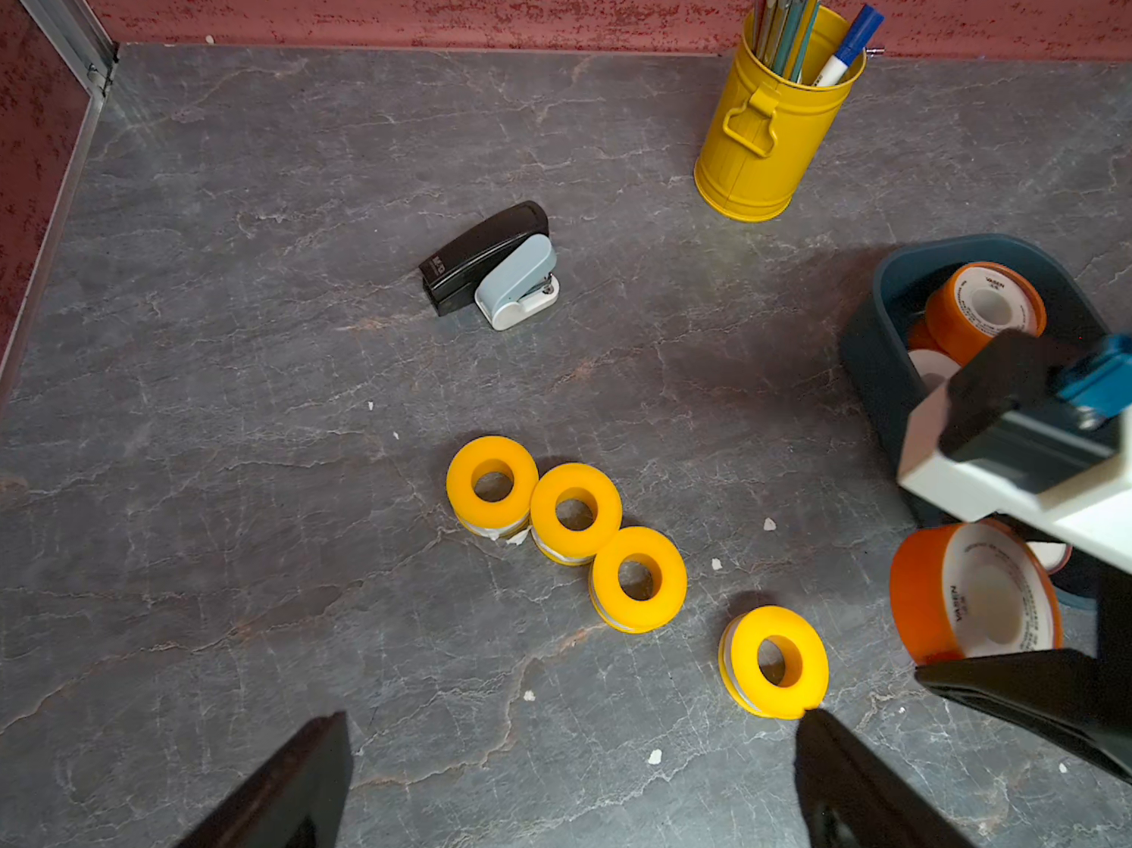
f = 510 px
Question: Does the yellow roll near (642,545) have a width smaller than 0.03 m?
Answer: No

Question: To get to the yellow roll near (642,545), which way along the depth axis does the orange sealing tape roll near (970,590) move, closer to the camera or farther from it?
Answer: Farther

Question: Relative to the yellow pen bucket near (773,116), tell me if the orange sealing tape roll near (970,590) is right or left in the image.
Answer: Right

